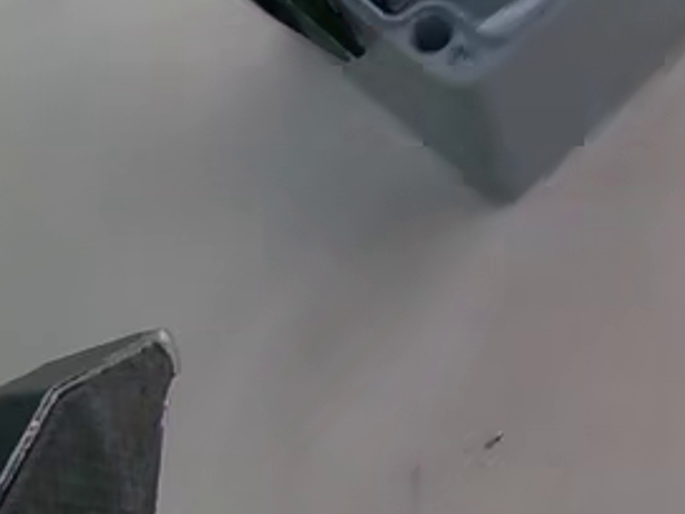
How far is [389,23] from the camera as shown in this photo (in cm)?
16.4

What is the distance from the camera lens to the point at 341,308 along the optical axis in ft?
0.65

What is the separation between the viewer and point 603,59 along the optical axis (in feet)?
0.58

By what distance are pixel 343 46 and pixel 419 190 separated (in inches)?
1.72

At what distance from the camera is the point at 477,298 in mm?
190

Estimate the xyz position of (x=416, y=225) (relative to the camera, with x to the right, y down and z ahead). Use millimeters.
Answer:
(16, -6, 201)

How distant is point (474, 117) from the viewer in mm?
168

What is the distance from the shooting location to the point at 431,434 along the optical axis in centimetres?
17.9

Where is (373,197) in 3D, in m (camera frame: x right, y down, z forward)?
(0.007, -0.012, 0.206)

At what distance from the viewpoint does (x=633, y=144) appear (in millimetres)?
193

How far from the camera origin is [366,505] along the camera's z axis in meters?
0.18

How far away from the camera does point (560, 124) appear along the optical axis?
184 mm

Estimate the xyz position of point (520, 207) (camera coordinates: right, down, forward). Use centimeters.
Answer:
(3.6, -1.0, 19.5)
